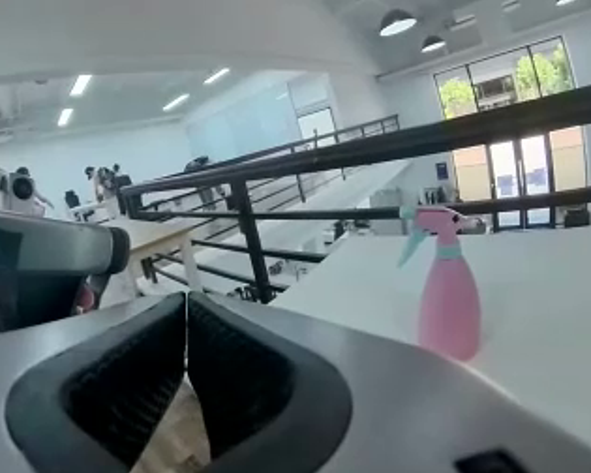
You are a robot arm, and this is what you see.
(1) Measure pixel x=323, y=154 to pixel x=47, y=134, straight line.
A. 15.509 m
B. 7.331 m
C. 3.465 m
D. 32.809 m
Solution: B
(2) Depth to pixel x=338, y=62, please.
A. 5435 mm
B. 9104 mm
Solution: A
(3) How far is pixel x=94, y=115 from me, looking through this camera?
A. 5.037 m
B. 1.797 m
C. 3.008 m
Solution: A
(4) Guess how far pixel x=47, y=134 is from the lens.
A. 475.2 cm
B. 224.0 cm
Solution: A
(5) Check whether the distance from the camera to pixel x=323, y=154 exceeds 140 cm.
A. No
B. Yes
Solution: A
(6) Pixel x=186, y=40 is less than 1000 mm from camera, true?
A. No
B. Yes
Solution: A
